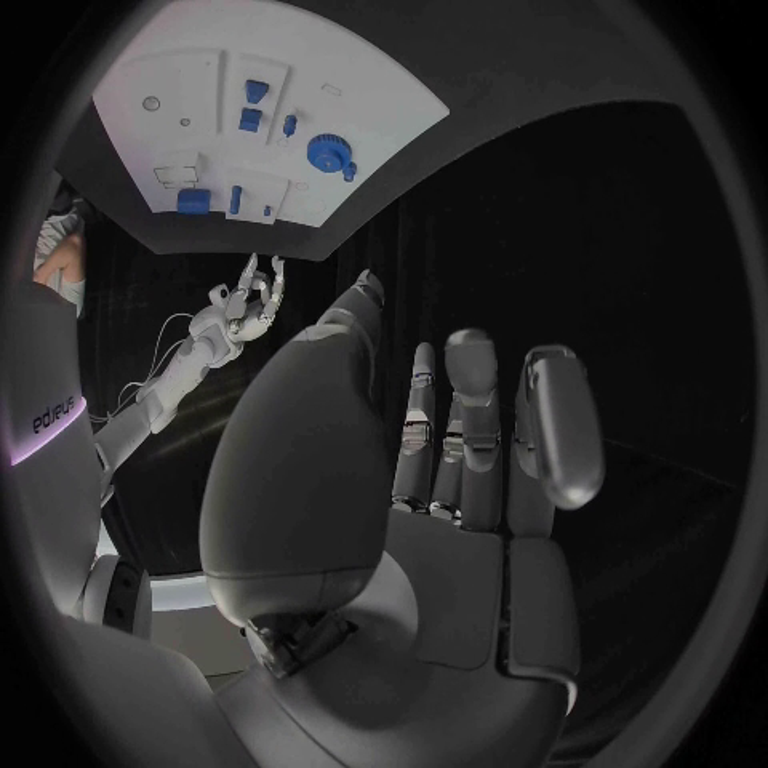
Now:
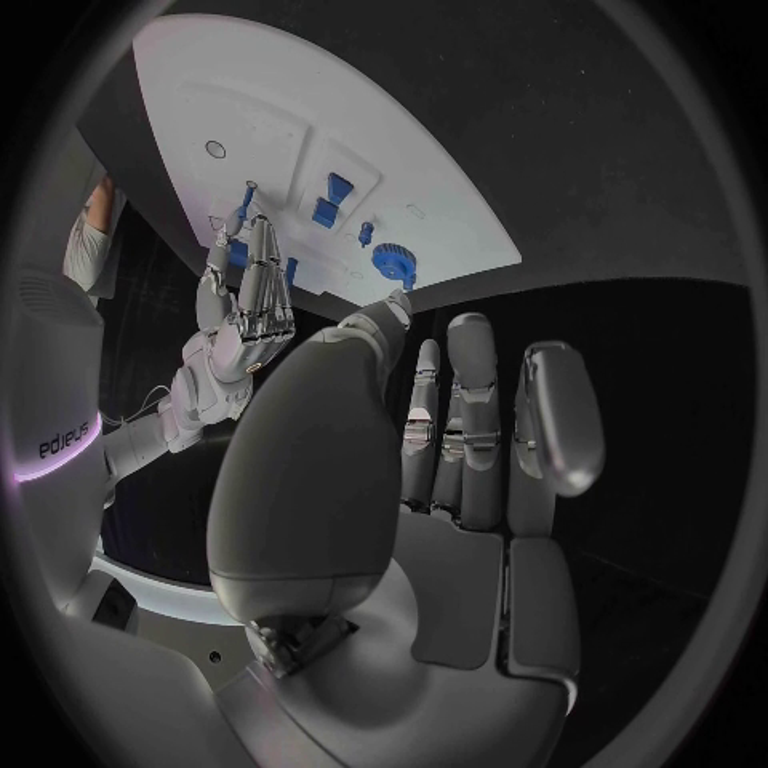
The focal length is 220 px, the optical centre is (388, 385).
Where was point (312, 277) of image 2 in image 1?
[260, 202]
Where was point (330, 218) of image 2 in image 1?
[254, 121]
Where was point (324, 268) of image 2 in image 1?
[268, 187]
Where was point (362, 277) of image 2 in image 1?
[307, 187]
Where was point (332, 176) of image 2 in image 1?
[248, 83]
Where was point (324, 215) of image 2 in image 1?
[248, 120]
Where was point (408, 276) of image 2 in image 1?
[346, 164]
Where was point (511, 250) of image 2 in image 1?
[437, 105]
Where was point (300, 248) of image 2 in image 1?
[241, 174]
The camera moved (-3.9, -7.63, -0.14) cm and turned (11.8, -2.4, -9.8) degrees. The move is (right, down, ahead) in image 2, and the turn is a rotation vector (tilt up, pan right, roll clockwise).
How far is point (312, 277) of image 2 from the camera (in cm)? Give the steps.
In image 1: (260, 202)
Lens distortion: too large to triangulate
Estimated depth ≈ 38.5 cm
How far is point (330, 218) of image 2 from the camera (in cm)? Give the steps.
In image 1: (254, 121)
Lens distortion: too large to triangulate
Estimated depth ≈ 19.5 cm
